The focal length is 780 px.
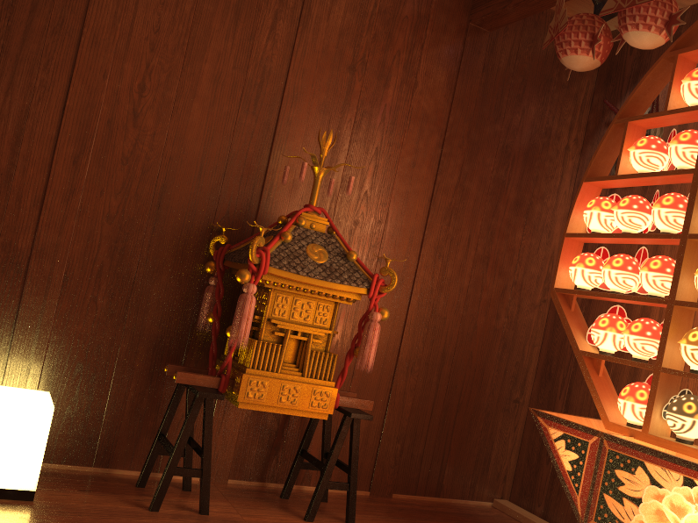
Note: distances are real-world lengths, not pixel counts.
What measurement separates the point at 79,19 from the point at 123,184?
629mm

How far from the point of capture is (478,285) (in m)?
3.79

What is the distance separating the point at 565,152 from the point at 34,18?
251 cm

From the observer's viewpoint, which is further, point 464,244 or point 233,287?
point 464,244

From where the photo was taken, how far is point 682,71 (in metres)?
2.69

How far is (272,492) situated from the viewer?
3298 millimetres

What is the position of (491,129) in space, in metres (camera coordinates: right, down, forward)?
(0.70, -0.65, 3.79)

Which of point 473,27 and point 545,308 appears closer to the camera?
point 473,27

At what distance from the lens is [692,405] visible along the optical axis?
230 centimetres

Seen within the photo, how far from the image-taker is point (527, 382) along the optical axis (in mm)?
3936

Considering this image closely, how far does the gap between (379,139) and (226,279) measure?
0.95m

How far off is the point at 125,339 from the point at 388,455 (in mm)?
1320

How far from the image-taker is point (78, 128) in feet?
9.94

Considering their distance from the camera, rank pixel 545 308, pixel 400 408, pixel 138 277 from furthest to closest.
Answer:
pixel 545 308
pixel 400 408
pixel 138 277

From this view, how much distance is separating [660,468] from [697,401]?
10.6 inches

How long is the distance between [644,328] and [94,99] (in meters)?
2.19

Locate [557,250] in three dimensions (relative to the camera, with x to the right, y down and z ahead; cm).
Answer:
(109, -6, 398)

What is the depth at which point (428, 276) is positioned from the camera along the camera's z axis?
3664 millimetres

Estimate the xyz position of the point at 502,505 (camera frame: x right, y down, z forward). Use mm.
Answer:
(764, 1218, 3783)

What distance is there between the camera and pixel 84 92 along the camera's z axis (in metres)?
3.04

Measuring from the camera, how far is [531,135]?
12.7ft

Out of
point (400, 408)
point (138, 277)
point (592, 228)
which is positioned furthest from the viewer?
point (400, 408)

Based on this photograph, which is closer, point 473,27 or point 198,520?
point 198,520
